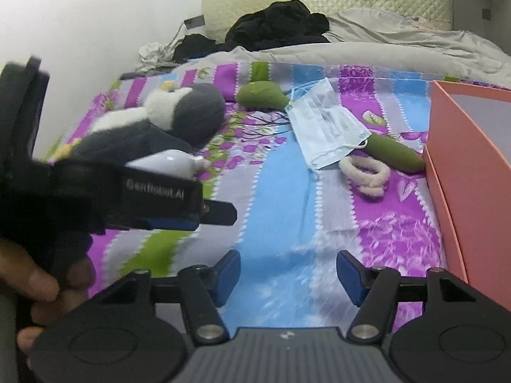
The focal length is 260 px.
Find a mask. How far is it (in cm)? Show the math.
Location: (328, 132)
Edges: (294, 134), (349, 111)
Size in the image = sqrt((349 - 294)^2 + (134 - 111)^2) = 60 px
Actual size ≈ 9.2 cm
Distance from the camera = focal length * actual size / size in the image = 260 * 9.2 / 60 = 39.9 cm
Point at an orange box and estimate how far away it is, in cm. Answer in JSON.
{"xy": [496, 151], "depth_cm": 11.7}
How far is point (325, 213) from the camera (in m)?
0.27
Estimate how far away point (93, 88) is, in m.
1.14
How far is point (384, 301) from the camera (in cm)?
6.9
